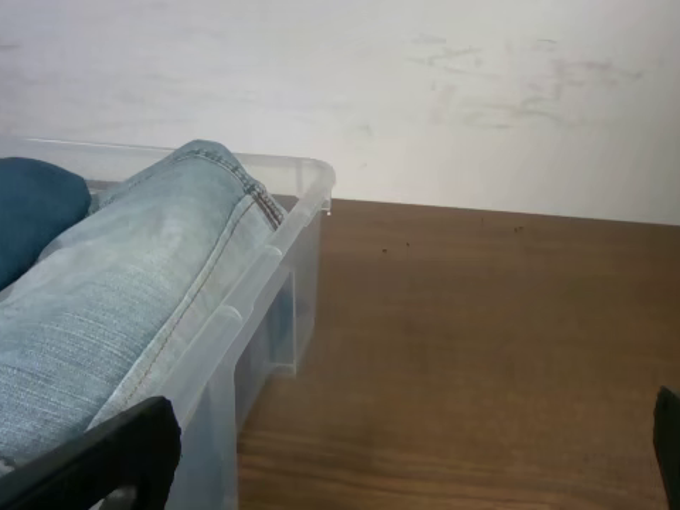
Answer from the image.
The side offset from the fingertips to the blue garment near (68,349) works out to 5.2 inches to the left.
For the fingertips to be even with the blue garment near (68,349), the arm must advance 3.0 inches.
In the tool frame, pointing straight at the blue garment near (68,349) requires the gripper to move down.
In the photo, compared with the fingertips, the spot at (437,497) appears lower.
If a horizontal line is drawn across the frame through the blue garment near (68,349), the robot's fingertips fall below it.
